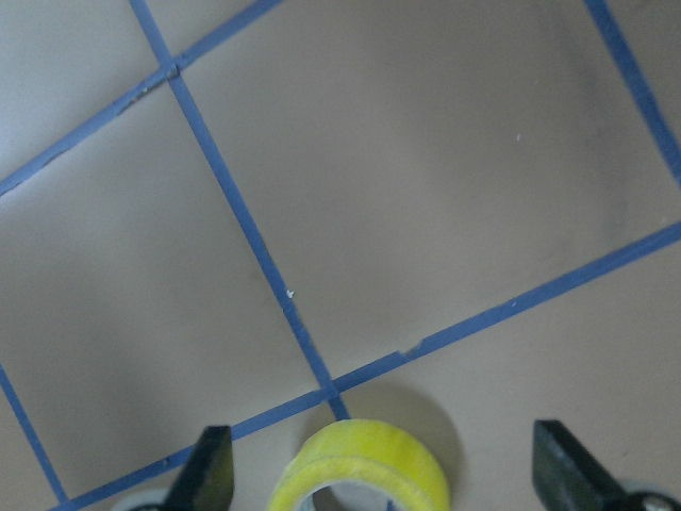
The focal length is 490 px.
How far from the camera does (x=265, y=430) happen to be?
0.345 meters

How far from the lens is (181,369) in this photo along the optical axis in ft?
1.157

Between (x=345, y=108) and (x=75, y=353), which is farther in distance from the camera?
(x=75, y=353)

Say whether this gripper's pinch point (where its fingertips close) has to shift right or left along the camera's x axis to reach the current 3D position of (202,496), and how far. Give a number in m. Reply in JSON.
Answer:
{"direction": "left", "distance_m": 0.044}

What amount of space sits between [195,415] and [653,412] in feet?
0.980

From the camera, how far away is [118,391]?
36.5 centimetres

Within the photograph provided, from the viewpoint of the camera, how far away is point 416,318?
1.036 ft

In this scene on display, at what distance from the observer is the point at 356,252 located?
12.53 inches

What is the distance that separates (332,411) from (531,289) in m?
0.152

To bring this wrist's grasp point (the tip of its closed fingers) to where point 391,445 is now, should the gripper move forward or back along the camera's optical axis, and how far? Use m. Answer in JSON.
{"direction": "forward", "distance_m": 0.142}

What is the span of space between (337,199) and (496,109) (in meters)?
0.109

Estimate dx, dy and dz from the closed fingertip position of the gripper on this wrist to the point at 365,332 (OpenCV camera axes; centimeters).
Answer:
(0.3, -0.7, 16.3)

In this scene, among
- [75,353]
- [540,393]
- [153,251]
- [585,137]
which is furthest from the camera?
[75,353]

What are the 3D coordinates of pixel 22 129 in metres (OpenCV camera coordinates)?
(-0.231, -0.091, 0.355)

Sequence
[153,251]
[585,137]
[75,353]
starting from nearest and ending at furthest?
[585,137] → [153,251] → [75,353]

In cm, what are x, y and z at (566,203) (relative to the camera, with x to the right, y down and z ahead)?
(13.1, -3.0, 29.1)

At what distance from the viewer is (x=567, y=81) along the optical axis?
283 millimetres

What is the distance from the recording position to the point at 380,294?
1.045 feet

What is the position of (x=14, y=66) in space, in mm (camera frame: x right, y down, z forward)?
(-235, -135, 351)

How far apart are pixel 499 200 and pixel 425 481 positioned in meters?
0.171

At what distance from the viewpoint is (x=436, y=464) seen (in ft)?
1.040

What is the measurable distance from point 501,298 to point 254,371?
17.1 cm

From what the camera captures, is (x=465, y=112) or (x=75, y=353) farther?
(x=75, y=353)

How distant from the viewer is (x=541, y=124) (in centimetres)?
28.8

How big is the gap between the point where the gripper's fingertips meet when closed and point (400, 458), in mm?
149

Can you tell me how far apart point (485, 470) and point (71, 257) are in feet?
1.058

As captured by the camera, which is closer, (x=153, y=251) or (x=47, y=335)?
(x=153, y=251)
